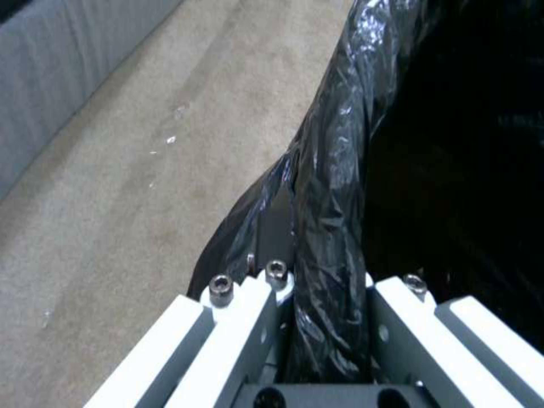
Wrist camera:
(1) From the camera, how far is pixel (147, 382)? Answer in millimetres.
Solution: It's about 60 mm away.
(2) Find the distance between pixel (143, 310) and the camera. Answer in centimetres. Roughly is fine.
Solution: About 43 cm.
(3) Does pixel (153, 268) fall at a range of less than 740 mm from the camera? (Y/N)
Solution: Y
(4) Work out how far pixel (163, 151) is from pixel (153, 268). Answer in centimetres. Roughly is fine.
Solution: I get 20 cm.
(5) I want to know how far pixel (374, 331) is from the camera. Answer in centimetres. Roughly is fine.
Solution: The camera is 9 cm from pixel (374, 331).
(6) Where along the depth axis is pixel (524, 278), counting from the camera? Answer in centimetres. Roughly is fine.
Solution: Its depth is about 21 cm.
